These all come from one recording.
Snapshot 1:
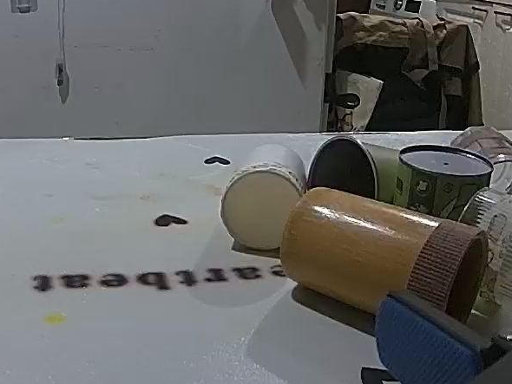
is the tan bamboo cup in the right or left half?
right
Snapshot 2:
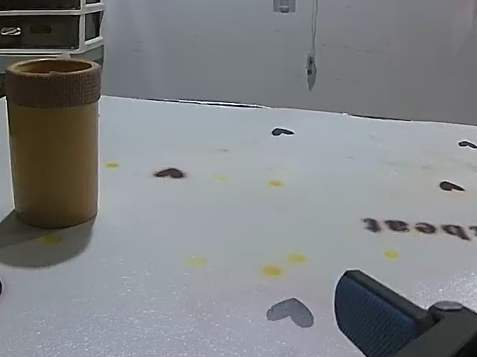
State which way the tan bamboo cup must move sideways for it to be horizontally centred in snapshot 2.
right
